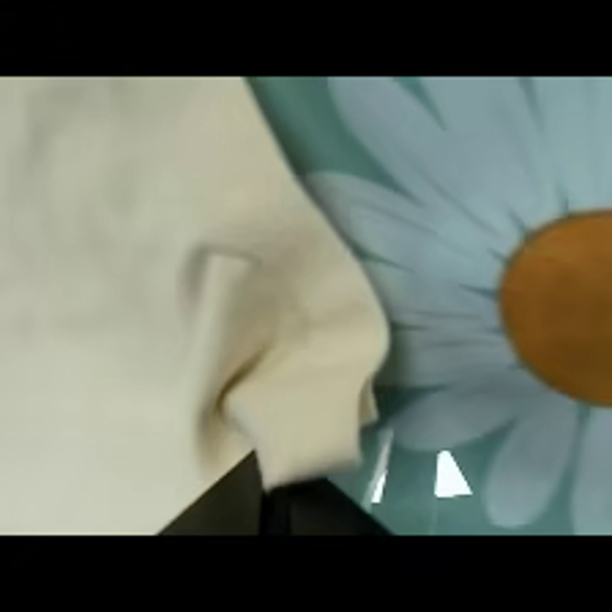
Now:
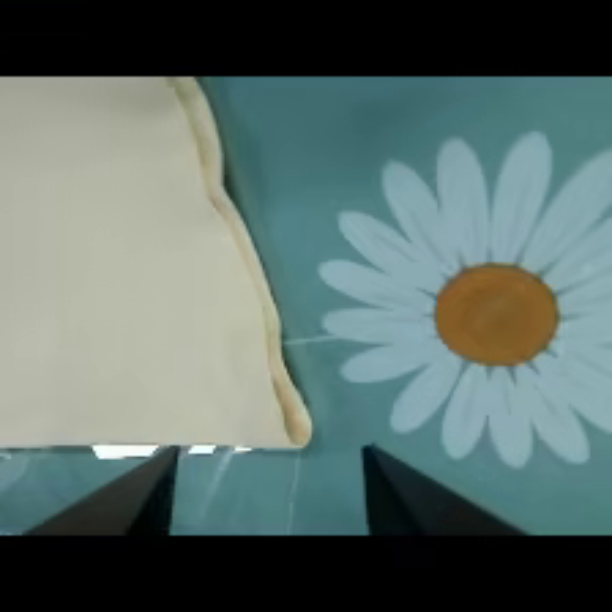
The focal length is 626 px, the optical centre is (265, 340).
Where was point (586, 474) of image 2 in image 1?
out of view
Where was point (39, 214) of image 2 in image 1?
out of view
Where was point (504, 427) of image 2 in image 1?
out of view
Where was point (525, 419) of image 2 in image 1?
out of view
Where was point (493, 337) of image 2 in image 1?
out of view
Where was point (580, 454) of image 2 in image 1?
out of view
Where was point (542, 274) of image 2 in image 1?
out of view
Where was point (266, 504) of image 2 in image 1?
out of view
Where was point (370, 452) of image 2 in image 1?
on the gripper
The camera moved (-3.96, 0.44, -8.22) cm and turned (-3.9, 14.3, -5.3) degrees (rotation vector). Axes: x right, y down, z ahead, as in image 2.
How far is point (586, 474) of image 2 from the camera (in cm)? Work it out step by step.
Match in image 1: out of view, so can't triangulate
Depth by eye ≈ 21.6 cm
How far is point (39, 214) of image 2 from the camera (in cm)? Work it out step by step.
Match in image 1: out of view, so can't triangulate
Depth by eye ≈ 25.4 cm
